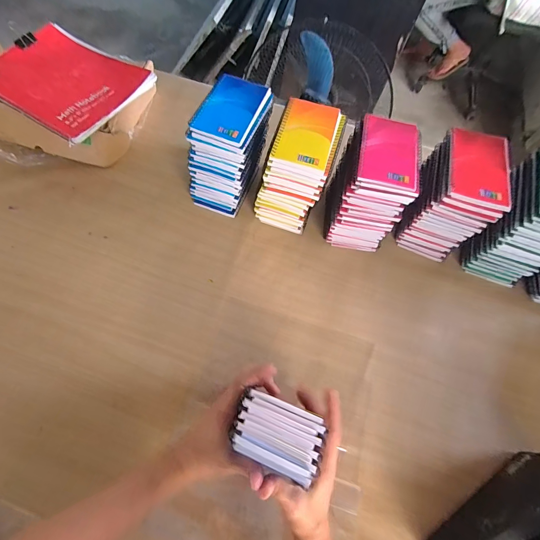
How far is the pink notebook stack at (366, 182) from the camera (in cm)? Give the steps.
Edge pixels: (401, 122), (351, 249)
Actual size ≈ 22.7 cm
Size in the image = sqrt((401 - 351)^2 + (249 - 122)^2) = 136 px
Focal length ≈ 320 px
Depth = focal length * actual size / size in the image = 320 * 22.7 / 136 = 53.4 cm
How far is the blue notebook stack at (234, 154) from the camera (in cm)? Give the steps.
Edge pixels: (243, 79), (203, 208)
Actual size ≈ 23.2 cm
Size in the image = sqrt((243 - 203)^2 + (208 - 79)^2) = 135 px
Depth = focal length * actual size / size in the image = 320 * 23.2 / 135 = 55.0 cm
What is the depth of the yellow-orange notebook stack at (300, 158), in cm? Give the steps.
Edge pixels: (319, 103), (277, 228)
Actual size ≈ 22.1 cm
Size in the image = sqrt((319 - 277)^2 + (228 - 103)^2) = 132 px
Depth = focal length * actual size / size in the image = 320 * 22.1 / 132 = 53.6 cm
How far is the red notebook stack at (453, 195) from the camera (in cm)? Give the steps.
Edge pixels: (489, 134), (436, 261)
Actual size ≈ 22.7 cm
Size in the image = sqrt((489 - 436)^2 + (261 - 134)^2) = 138 px
Depth = focal length * actual size / size in the image = 320 * 22.7 / 138 = 52.6 cm
